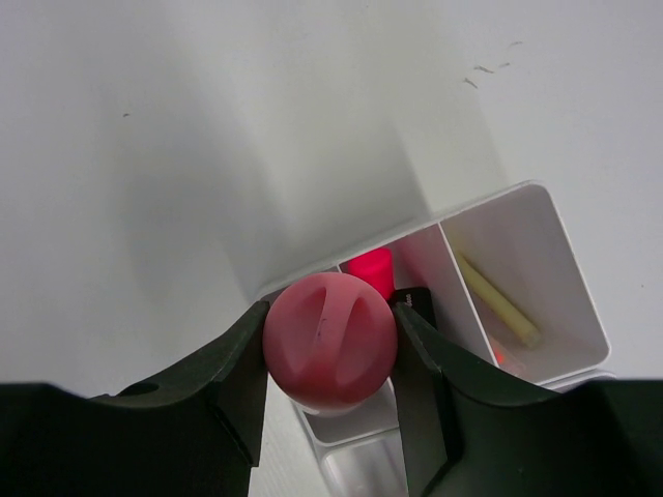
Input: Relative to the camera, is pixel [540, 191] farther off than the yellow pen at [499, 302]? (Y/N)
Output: N.
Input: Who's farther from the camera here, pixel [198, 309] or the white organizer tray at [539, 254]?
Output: Pixel [198, 309].
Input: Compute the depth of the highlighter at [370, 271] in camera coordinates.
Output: 8.9 in.
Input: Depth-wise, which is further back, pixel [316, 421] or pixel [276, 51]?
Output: Pixel [276, 51].
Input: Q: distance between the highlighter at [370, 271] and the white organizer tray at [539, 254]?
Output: 3.4 in.
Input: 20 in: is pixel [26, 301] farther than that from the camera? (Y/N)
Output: N.
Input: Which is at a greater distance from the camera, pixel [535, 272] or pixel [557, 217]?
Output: Pixel [535, 272].
